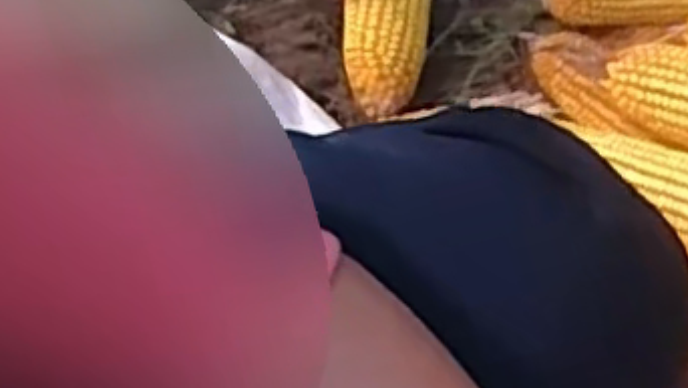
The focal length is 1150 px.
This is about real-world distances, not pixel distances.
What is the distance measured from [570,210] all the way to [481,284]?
0.04 metres

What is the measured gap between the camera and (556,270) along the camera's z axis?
0.39 meters

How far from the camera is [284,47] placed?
824 millimetres

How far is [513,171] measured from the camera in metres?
0.39

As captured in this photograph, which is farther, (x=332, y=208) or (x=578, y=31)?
(x=578, y=31)

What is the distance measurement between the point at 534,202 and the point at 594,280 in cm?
3.4

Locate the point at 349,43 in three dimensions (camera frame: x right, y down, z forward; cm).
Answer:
(0.4, -10.0, 76.6)

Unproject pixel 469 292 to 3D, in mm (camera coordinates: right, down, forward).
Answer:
(43, 34, 393)

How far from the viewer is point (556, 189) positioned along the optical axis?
15.33 inches

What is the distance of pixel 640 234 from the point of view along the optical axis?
1.258ft

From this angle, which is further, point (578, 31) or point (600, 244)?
point (578, 31)

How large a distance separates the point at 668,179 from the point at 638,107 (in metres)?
0.05

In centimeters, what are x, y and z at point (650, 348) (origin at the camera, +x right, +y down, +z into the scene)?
(10.7, 5.4, 39.7)

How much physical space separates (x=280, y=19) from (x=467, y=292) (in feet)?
1.52

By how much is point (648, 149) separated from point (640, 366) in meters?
0.31

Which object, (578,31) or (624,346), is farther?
(578,31)

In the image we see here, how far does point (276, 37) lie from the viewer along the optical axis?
82.4cm

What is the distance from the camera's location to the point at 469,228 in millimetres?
390

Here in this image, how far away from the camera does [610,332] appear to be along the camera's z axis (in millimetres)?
394

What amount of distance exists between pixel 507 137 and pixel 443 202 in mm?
36

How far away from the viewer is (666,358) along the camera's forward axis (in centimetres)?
40.1
